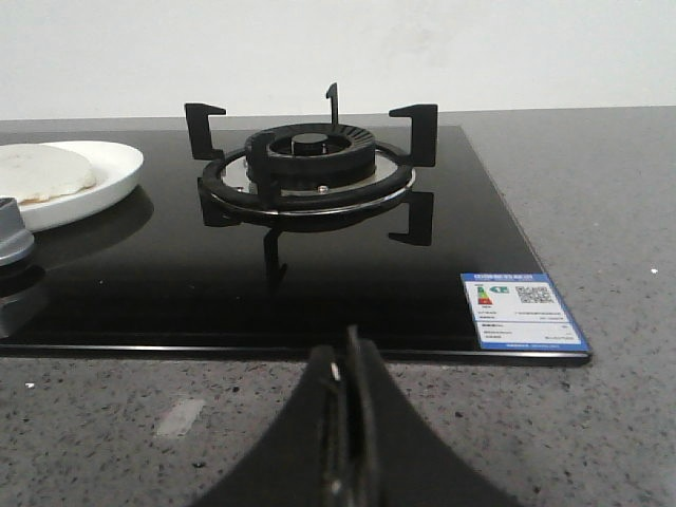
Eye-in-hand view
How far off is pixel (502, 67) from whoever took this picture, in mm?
about 661 mm
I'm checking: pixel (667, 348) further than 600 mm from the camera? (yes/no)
no
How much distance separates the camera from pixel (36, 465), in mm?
about 191 mm
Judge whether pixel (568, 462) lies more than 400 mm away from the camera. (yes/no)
no
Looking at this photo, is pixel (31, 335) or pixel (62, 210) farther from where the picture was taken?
pixel (62, 210)
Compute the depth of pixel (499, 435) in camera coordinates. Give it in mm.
about 196 mm
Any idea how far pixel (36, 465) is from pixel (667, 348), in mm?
about 267 mm
